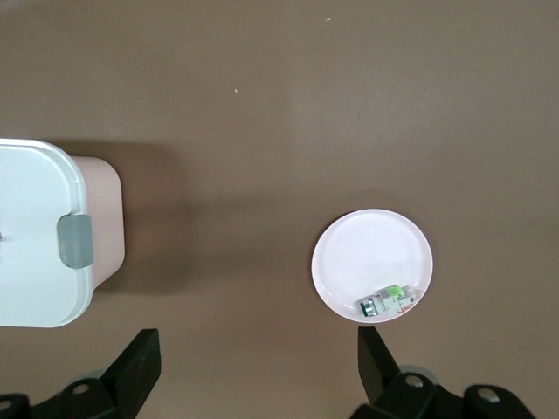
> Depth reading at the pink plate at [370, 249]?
53 cm
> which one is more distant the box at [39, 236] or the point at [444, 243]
The point at [444, 243]
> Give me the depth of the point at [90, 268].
42 cm
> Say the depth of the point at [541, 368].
54 cm
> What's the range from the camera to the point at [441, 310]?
54 cm
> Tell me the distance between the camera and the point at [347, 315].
54 cm
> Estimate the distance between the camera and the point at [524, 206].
50 cm
